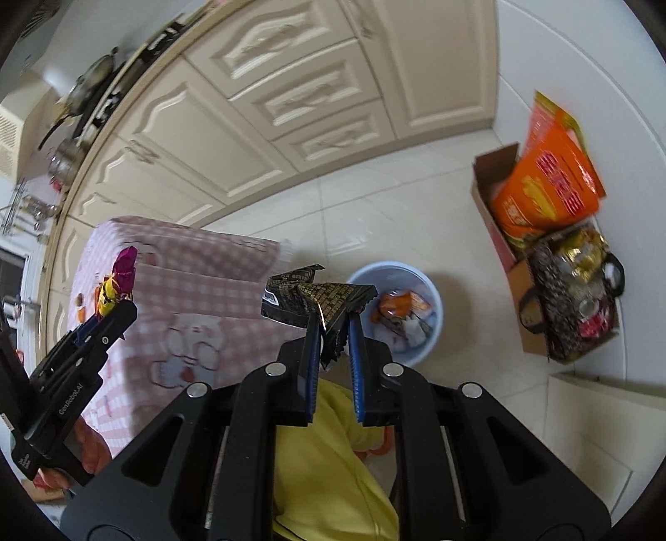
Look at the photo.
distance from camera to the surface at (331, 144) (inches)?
Its depth is about 34.0 inches.

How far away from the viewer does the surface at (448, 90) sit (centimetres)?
I'd say 63.8 centimetres.

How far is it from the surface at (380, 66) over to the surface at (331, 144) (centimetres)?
That's roughly 35.3 centimetres.

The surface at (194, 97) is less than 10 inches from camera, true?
nope

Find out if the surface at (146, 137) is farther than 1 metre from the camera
nope

